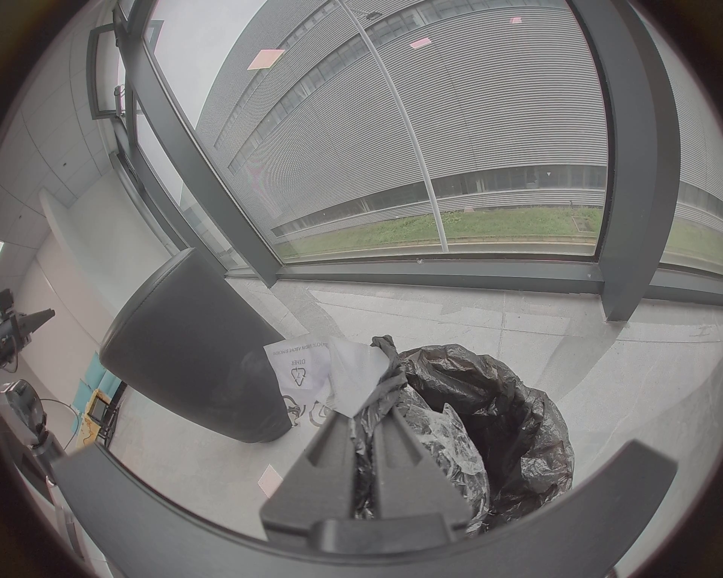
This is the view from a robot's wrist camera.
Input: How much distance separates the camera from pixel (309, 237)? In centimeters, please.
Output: Roughly 78.8 cm.
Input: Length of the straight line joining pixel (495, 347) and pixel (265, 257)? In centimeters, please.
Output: ~109.3 cm
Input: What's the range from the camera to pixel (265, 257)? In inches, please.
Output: Around 40.0 in.
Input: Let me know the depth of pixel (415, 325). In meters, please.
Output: Somewhere near 0.494 m.
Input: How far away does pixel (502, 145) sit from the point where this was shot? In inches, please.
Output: About 10.5 in from the camera.
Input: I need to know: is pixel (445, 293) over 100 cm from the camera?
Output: no
